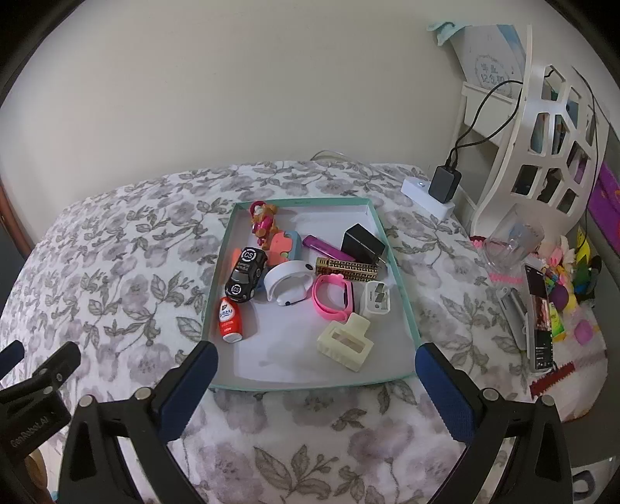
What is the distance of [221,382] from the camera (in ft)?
0.741

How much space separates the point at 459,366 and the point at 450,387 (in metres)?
0.222

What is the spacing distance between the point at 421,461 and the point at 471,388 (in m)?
0.192

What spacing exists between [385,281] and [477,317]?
152 millimetres

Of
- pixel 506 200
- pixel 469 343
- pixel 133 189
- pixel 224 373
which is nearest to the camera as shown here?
pixel 224 373

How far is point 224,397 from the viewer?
21.7cm

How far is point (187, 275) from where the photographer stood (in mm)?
321

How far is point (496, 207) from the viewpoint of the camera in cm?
34.7

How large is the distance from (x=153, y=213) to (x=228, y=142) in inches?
10.61

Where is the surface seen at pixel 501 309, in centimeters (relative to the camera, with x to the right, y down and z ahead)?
(29.3, 5.7, 28.7)

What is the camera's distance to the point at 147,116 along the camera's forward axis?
425mm

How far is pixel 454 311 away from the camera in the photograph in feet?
0.946

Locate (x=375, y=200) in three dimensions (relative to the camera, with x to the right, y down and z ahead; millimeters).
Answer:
(119, -144, 444)

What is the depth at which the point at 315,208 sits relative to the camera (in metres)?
0.401

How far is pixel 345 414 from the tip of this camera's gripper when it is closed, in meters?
0.138

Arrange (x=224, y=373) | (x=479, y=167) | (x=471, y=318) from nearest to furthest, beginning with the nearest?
(x=224, y=373), (x=471, y=318), (x=479, y=167)

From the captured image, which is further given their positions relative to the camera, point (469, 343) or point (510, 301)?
point (510, 301)

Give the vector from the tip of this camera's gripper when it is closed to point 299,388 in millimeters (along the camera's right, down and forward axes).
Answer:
(-16, 79, 91)

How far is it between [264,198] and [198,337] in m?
0.289

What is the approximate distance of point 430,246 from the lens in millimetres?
367

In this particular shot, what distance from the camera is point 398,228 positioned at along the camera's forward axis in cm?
39.4

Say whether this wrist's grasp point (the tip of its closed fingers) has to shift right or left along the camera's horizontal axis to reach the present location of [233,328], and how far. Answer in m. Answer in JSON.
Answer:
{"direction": "left", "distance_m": 0.090}

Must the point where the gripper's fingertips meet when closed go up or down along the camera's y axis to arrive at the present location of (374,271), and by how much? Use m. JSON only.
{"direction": "up", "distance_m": 0.038}

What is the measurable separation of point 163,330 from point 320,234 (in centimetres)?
27.0

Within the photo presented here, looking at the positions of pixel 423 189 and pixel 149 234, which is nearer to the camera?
pixel 149 234

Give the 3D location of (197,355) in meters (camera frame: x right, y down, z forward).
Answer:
(-0.050, 0.035, 0.089)
